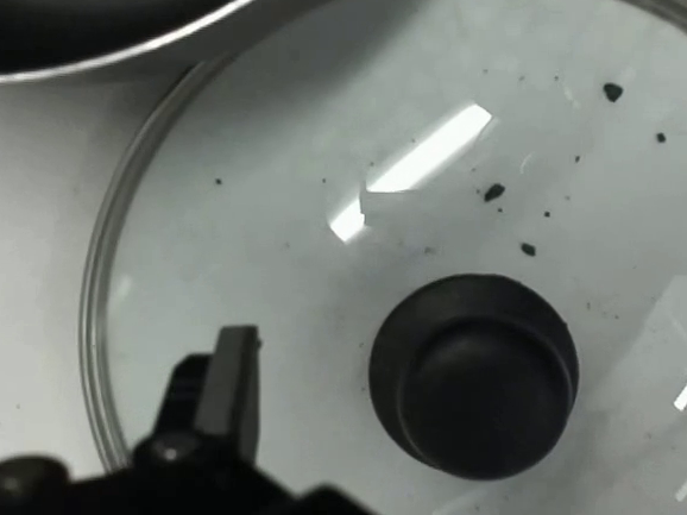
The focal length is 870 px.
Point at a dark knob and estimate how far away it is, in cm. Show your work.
Pixel: (473, 352)
Endpoints: (378, 332), (569, 414)
Apparent size = √((569 − 378)² + (414 − 332)²) = 208 px
Real size ≈ 6.6 cm
Distance = focal length × real size / apparent size = 870 × 6.6 / 208 = 27.6 cm
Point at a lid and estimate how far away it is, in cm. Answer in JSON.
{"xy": [499, 183], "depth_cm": 28.6}
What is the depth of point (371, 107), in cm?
28.4
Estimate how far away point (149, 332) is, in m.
0.30
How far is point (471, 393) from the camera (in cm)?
27.1
